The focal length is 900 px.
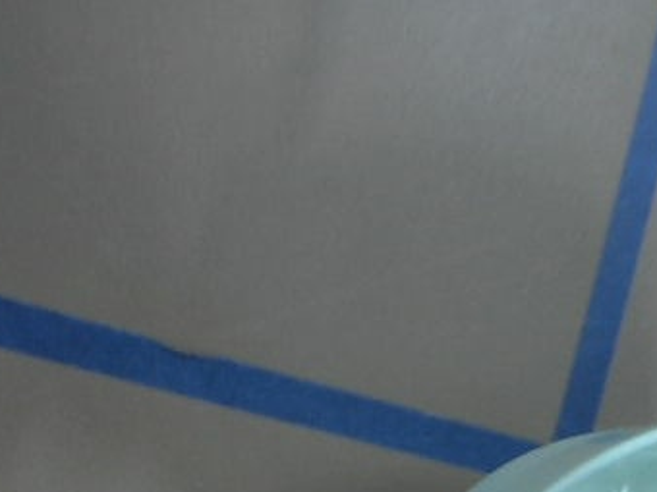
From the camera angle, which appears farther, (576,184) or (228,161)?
(576,184)

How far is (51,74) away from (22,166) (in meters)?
0.019

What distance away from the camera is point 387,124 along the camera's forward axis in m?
0.196

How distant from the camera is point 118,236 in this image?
0.182 m

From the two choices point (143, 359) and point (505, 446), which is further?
point (505, 446)

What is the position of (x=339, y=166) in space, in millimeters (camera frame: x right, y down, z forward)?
(2, -17, 194)

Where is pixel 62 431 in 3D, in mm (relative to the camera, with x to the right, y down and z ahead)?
(-54, 38, 180)

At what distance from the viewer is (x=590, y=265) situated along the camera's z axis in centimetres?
20.9

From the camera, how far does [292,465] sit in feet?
0.630

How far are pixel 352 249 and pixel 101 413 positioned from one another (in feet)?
0.206

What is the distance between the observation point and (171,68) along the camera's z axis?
185mm

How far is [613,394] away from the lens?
0.693ft

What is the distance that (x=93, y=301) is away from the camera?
0.594 feet

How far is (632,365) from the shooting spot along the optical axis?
0.696 ft

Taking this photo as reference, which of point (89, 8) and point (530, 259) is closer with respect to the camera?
point (89, 8)

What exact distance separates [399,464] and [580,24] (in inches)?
4.26

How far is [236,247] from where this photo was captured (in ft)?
0.618

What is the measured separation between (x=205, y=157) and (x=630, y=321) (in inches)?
4.18

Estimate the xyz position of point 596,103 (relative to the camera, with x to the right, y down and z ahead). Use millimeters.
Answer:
(62, -33, 209)

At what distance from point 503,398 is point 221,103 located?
0.091m
